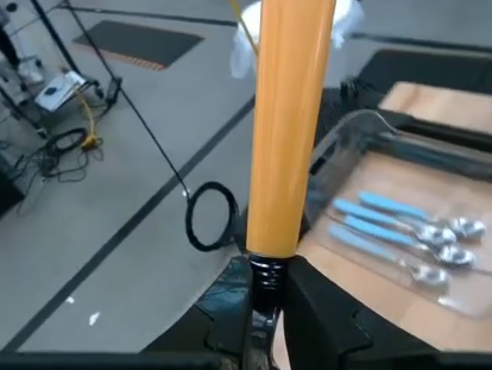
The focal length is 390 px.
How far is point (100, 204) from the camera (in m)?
2.09
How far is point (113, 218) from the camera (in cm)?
198.1
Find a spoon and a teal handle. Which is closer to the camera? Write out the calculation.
Spoon: at (429, 276), depth ≈ 44.8 cm
Teal handle: at (339, 232), depth ≈ 51.9 cm
Depths: 44.8 < 51.9
Answer: spoon
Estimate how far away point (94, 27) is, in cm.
382.2
